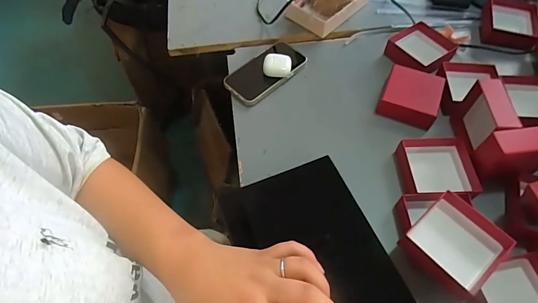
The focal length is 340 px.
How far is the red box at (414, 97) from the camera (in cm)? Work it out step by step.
Opposite edges: (382, 88), (439, 107)
True size across the view ≈ 9.7 cm
Size in the image = sqrt((439 - 382)^2 + (107 - 88)^2) = 60 px
Depth = focal length * true size / size in the image = 340 * 9.7 / 60 = 55.0 cm
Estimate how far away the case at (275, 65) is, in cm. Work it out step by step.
Opposite edges: (262, 65), (291, 65)
True size across the view ≈ 5.0 cm
Size in the image = 291 - 262 = 29 px
Depth = focal length * true size / size in the image = 340 * 5.0 / 29 = 58.6 cm
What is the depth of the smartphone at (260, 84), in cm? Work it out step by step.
Opposite edges: (235, 96), (297, 51)
True size across the view ≈ 13.5 cm
Size in the image = sqrt((297 - 235)^2 + (96 - 51)^2) = 77 px
Depth = focal length * true size / size in the image = 340 * 13.5 / 77 = 59.6 cm
